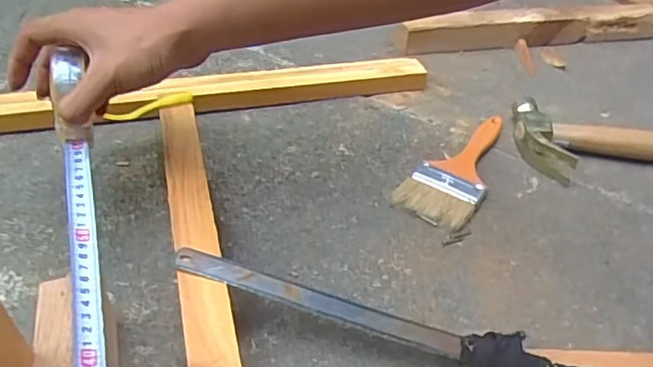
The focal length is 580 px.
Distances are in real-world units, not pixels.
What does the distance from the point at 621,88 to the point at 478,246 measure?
41.1 cm

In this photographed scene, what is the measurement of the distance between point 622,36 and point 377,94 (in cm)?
44.0

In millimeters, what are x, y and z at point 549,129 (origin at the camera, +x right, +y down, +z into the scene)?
(237, -57, 616)

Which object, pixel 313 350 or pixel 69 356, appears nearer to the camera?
pixel 69 356

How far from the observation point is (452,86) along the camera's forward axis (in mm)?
732

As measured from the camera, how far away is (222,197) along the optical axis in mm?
544

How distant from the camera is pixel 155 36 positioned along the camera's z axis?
42.7 cm

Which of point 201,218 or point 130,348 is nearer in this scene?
point 130,348

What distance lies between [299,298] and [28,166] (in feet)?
1.098

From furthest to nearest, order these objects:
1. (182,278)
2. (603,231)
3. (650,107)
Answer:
(650,107) > (603,231) > (182,278)

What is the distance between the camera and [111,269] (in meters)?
0.474

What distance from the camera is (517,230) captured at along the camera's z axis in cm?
53.4

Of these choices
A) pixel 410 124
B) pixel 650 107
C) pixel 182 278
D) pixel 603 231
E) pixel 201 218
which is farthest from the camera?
pixel 650 107

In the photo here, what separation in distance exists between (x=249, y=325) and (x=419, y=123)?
1.065 feet

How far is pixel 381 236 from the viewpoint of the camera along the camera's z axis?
0.517 metres

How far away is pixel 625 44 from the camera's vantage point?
875 mm

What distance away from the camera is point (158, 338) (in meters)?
0.426

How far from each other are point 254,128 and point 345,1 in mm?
299

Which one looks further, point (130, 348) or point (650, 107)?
point (650, 107)

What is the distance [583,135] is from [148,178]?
456mm

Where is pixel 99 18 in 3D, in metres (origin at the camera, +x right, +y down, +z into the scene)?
(-0.174, -0.126, 0.443)

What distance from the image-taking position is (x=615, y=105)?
0.727m

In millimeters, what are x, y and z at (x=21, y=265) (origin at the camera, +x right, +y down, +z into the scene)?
(-251, 67, 476)
